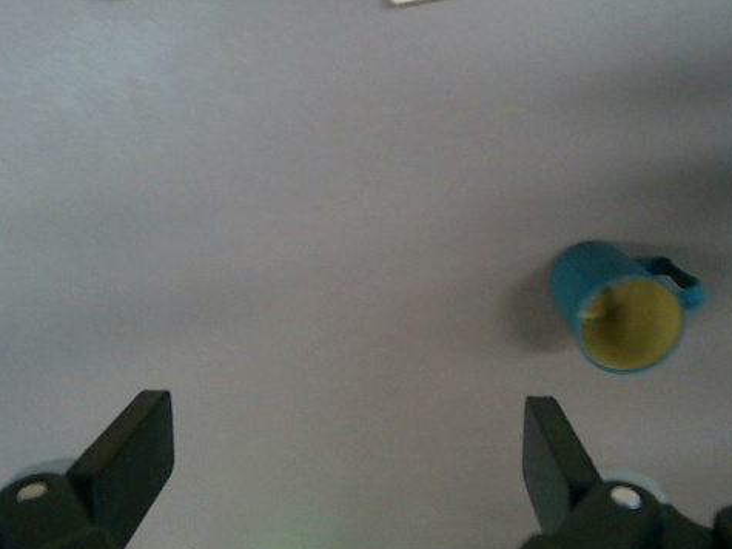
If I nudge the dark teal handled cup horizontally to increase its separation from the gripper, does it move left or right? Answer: Right.
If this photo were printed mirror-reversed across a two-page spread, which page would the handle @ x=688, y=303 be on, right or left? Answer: Left.
